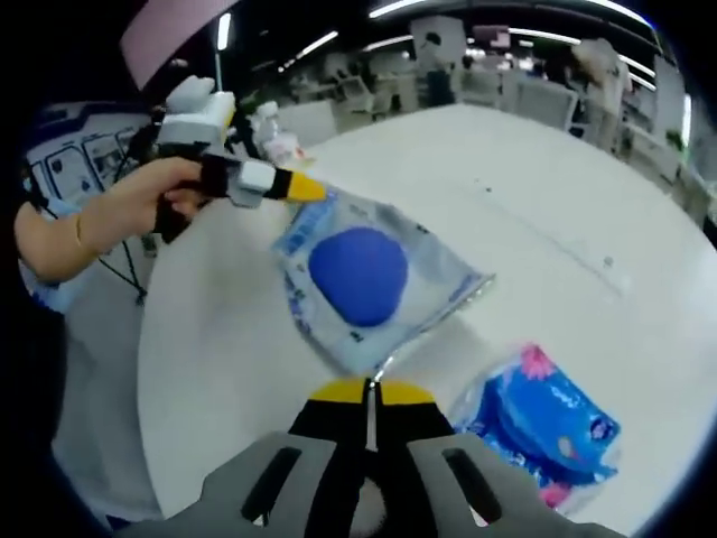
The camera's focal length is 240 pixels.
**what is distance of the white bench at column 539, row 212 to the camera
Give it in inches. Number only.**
9.9

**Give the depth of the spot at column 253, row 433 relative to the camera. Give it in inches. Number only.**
5.8

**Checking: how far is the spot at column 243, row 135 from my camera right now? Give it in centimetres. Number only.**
59.9

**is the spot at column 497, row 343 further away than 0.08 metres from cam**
Yes

